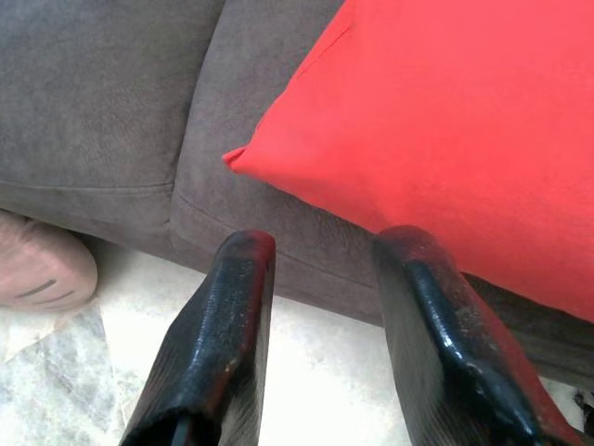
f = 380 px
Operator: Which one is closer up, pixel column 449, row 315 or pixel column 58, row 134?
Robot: pixel column 449, row 315
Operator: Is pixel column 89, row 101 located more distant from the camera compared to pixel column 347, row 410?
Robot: No.
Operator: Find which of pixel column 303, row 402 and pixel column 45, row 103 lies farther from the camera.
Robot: Pixel column 303, row 402.
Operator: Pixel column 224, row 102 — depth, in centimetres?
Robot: I'd estimate 30.4 centimeters.
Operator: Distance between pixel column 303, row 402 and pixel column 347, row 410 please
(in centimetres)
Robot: 7.4 centimeters or so.
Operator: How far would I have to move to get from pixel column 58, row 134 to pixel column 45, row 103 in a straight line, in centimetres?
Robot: roughly 3.0 centimeters
